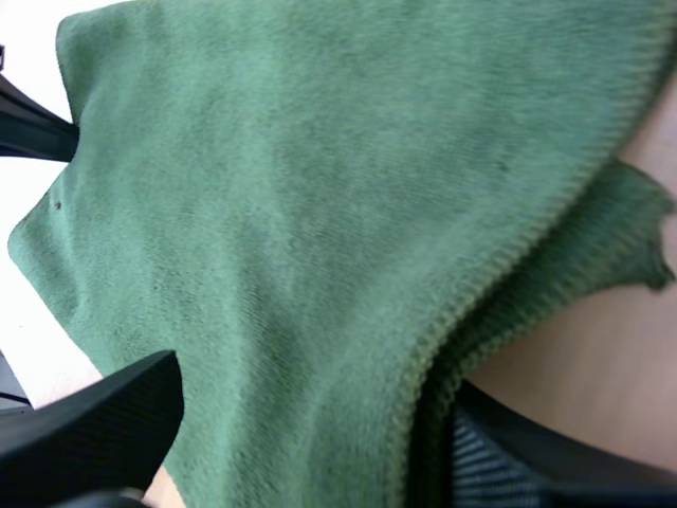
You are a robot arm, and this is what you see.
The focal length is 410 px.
Is the gap between the camera and the point at [202, 289] smaller than 0.08 m?
A: No
B: Yes
A
Could you work out the distance between the point at [76, 201] and the point at [548, 55]?
A: 0.276 m
B: 0.138 m
C: 0.554 m
A
Is the point at [579, 31] less than 0.06 m from the camera?
A: Yes
B: No
B
Depth order question: does the point at [256, 338] come after the point at [582, 206] going away from the camera?
A: Yes
B: No
A
